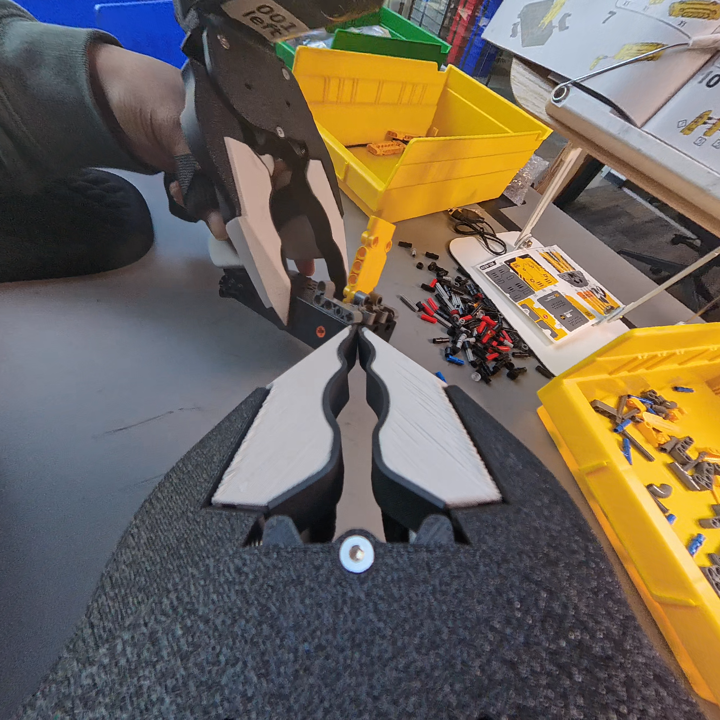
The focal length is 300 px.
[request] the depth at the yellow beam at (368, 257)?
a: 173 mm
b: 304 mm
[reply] a
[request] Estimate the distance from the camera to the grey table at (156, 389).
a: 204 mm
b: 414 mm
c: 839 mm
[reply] a
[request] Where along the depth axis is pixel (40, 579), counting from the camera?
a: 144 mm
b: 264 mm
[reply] a
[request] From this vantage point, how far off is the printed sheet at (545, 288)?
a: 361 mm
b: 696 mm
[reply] a
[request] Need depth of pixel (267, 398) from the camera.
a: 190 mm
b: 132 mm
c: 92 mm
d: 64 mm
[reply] c
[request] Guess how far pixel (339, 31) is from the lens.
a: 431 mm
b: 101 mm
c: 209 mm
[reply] a
